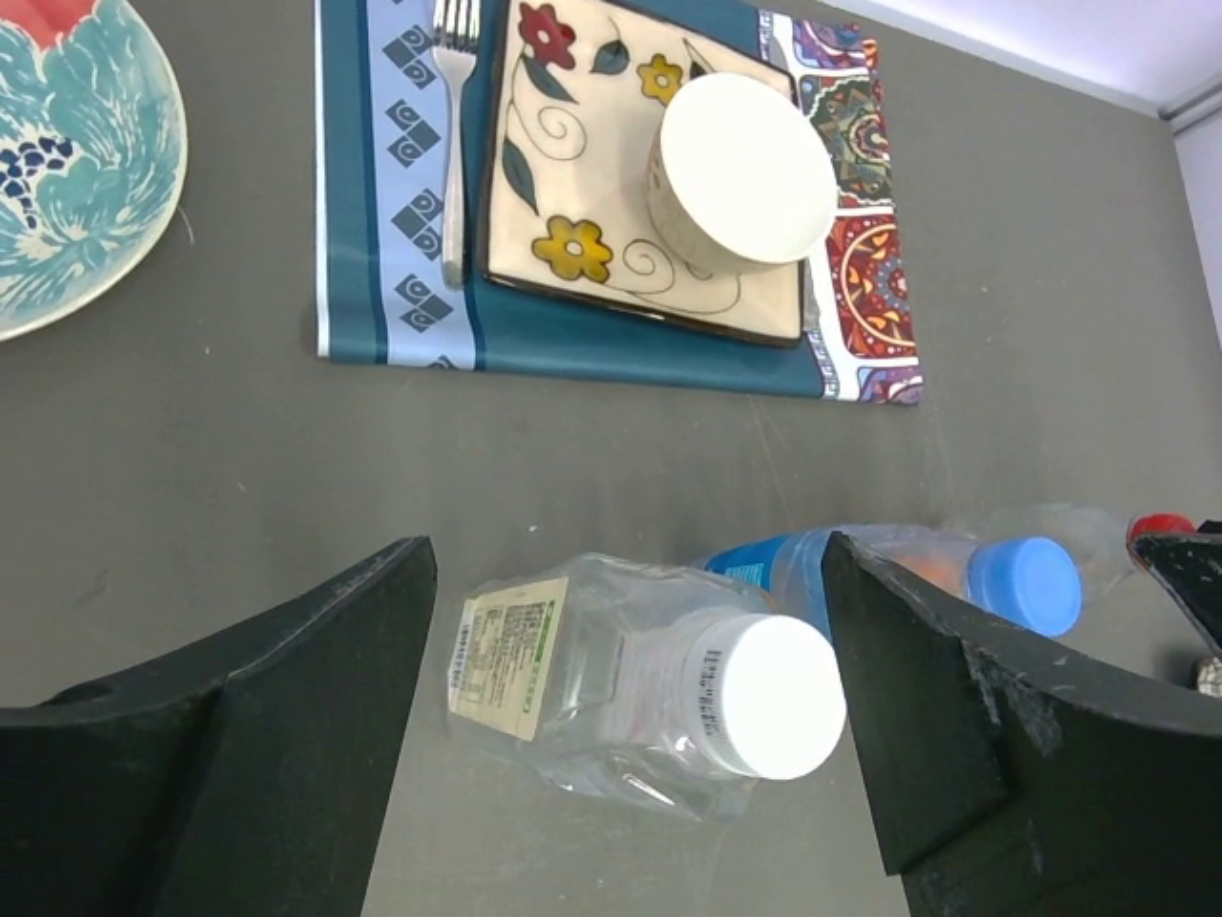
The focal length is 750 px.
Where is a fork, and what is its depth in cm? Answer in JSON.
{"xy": [461, 48], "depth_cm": 43.6}
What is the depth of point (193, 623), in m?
0.332
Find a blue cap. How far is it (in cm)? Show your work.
Location: (1024, 581)
Edge pixels: (969, 586), (1081, 586)
Span in the image = 1081 - 969 = 112 px
Actual span ~ 3.7 cm
Depth = focal length * actual span / span in the image = 750 * 3.7 / 112 = 24.8 cm
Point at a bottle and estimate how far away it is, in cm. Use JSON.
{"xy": [646, 686], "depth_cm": 19.9}
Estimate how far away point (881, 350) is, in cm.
52.2
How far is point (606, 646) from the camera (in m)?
0.215
